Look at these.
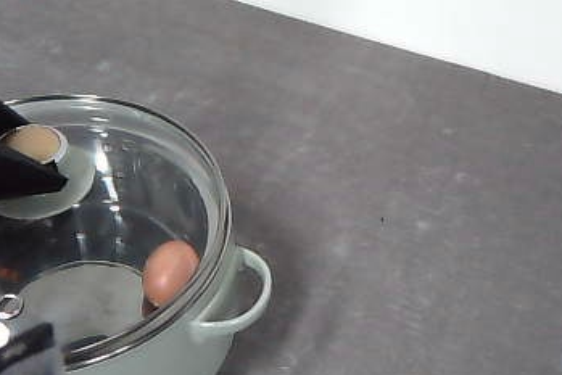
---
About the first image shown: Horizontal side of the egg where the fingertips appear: right
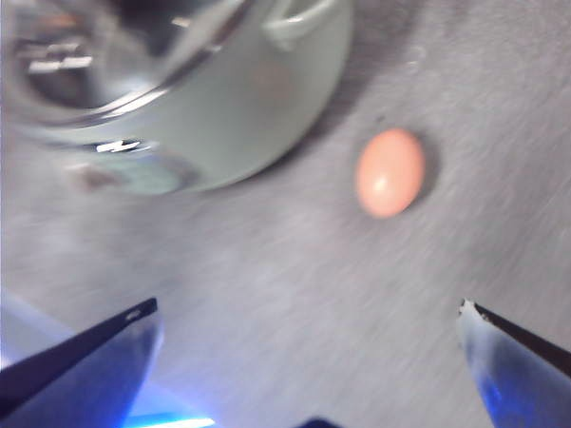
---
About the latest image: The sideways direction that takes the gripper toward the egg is right.
